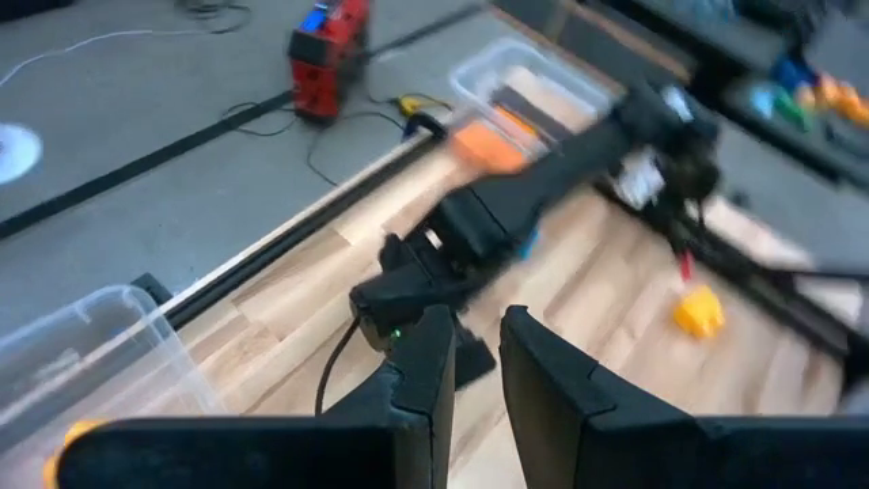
How wide is the yellow plastic block located at (698, 314) from the gripper's point of view in cm?
6.7 centimeters

Estimate how far from the lens the yellow plastic block located at (698, 314) is. Give it in cm.
64.3 centimeters

